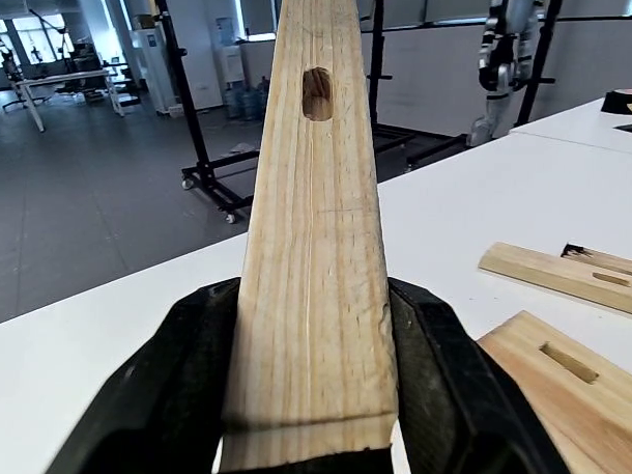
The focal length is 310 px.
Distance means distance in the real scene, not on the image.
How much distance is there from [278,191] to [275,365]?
5.2 centimetres

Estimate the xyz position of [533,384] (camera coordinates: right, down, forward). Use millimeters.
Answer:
(146, 99, 203)

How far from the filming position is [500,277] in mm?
342

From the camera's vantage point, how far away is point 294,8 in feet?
0.473

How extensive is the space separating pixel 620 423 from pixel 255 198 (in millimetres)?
250

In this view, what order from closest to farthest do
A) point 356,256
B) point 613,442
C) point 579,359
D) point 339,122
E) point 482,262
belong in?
point 356,256
point 339,122
point 613,442
point 579,359
point 482,262

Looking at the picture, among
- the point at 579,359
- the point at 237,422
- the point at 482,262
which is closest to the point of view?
the point at 237,422

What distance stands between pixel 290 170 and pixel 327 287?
0.138 ft

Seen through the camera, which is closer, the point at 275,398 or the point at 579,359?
the point at 275,398

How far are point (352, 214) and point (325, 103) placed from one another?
5.1 cm

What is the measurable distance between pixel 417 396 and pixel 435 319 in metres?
0.016

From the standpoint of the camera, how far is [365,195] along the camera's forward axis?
98 millimetres

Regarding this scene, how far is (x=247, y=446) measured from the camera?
63 millimetres

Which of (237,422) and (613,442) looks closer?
(237,422)

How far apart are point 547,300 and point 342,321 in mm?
326

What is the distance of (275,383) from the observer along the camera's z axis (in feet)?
0.226

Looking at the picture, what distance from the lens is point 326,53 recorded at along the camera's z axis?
0.423 feet

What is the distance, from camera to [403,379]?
0.071 metres

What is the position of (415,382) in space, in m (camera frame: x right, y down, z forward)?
(0.021, 0.031, 0.064)

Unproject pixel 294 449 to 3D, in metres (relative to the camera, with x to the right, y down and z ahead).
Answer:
(-0.004, 0.043, 0.061)

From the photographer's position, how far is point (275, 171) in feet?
0.335

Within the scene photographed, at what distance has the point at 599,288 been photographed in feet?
0.957

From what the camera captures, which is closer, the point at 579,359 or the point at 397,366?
the point at 397,366
